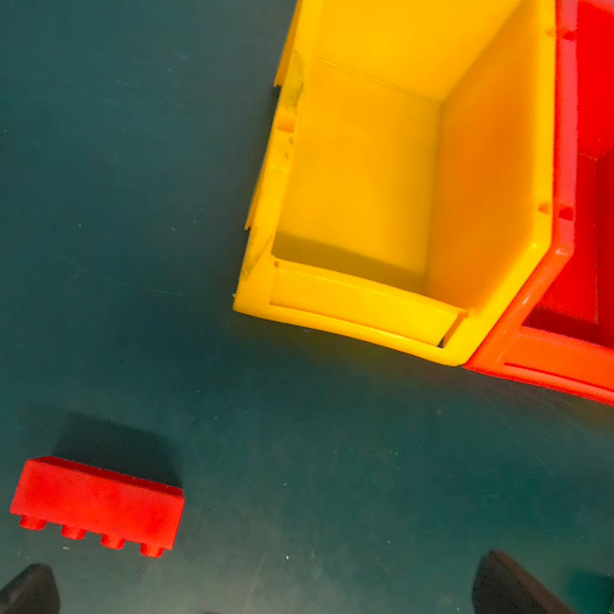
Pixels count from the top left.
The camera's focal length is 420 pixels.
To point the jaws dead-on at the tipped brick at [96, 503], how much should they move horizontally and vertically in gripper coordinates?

left: 6.7 cm / down: 5.0 cm

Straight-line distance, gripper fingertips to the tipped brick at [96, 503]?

roughly 10.0 cm

